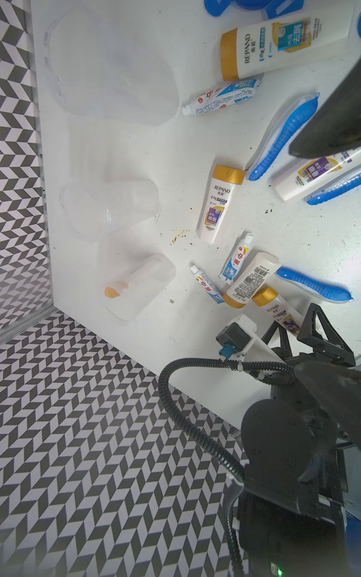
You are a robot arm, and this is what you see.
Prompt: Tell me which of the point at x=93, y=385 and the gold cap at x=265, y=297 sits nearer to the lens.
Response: The gold cap at x=265, y=297

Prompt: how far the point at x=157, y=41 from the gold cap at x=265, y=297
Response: Approximately 39.0 cm

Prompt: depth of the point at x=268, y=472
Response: Approximately 16.7 cm

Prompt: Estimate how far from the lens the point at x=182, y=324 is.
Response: Approximately 48.3 cm

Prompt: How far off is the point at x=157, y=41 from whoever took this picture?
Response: Approximately 26.6 cm

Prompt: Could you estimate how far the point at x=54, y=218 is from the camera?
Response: Approximately 52.0 cm

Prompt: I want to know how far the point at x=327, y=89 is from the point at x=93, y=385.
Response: Approximately 80.7 cm

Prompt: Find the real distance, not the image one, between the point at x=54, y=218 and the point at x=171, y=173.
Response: Approximately 35.1 cm

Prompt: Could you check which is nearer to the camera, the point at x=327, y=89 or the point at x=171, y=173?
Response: The point at x=327, y=89

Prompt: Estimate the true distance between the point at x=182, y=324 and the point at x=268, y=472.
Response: Approximately 32.8 cm

